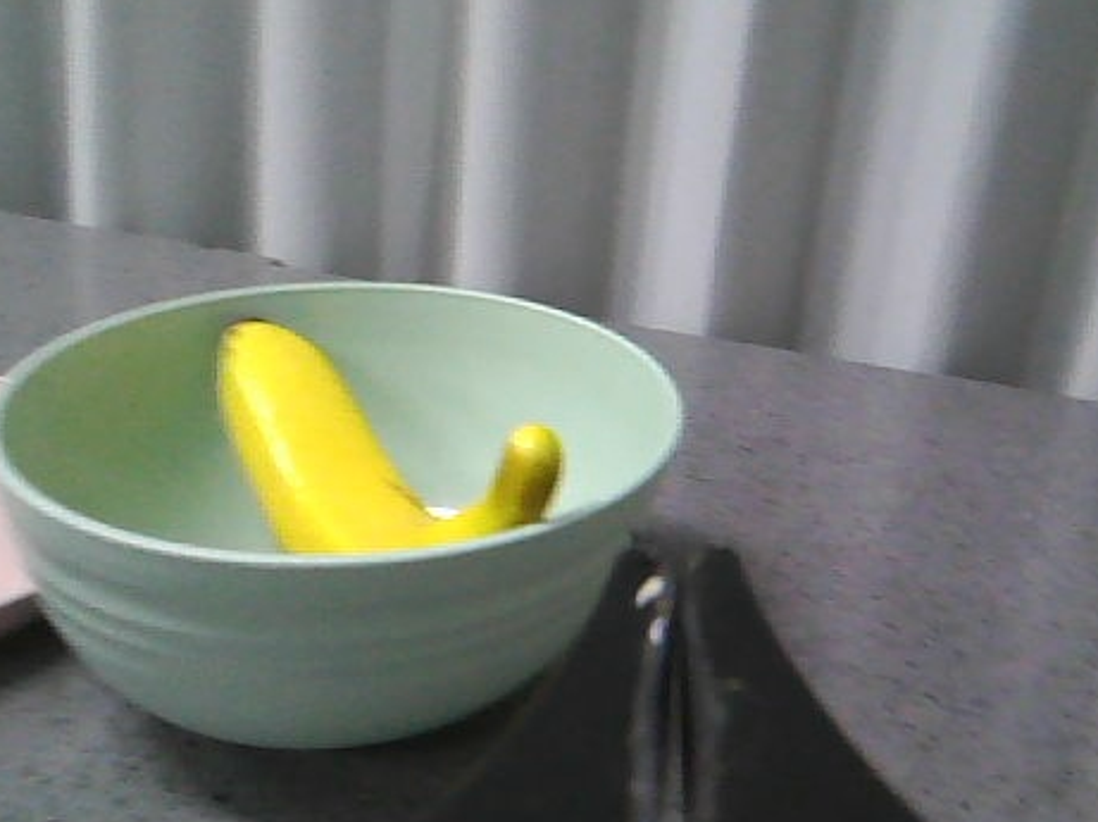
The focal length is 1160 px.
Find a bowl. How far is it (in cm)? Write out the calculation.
Pixel: (256, 644)
Edge pixels: (10, 515), (639, 515)
Size in pixels = 639 − 10 = 629 px
Real size ≈ 15.4 cm
Depth = focal length × real size / size in pixels = 1160 × 15.4 / 629 = 28.4 cm
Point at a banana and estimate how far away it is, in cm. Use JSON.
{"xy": [325, 477], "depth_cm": 35.9}
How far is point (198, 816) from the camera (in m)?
0.312
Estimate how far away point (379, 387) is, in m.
0.442
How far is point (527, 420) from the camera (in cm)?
43.6
